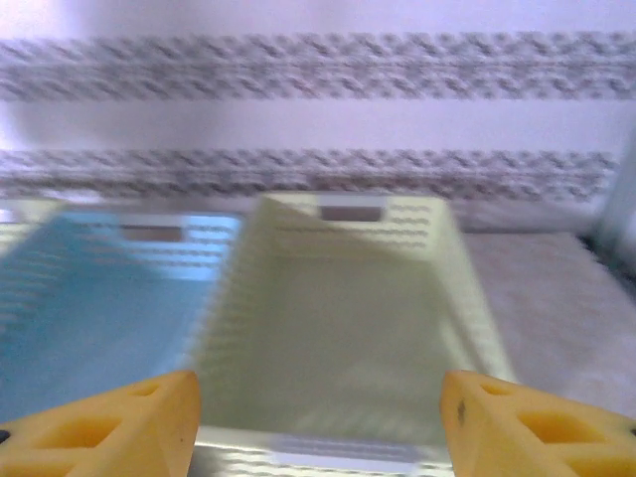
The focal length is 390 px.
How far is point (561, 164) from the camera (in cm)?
49.2
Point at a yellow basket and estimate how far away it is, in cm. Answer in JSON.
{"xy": [350, 303], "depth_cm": 41.1}
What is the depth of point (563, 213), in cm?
52.8
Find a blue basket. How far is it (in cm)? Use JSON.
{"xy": [106, 293], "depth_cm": 42.9}
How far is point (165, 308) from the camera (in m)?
0.409
